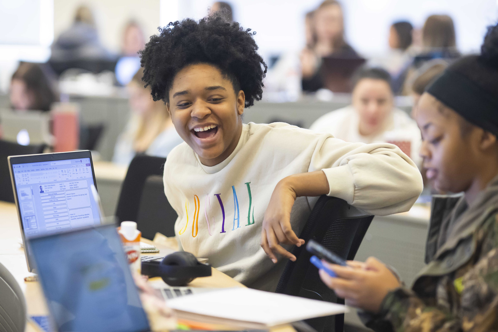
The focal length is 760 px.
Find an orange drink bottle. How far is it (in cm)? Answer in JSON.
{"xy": [131, 245], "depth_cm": 142.0}
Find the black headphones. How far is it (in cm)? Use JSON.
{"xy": [176, 268], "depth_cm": 143.2}
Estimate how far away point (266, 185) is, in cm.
172.4
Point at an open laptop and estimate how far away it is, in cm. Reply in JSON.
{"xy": [53, 194], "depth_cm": 153.9}
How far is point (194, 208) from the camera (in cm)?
184.5
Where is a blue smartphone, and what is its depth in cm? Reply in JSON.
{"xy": [324, 253], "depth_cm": 125.1}
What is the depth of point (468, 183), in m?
1.279
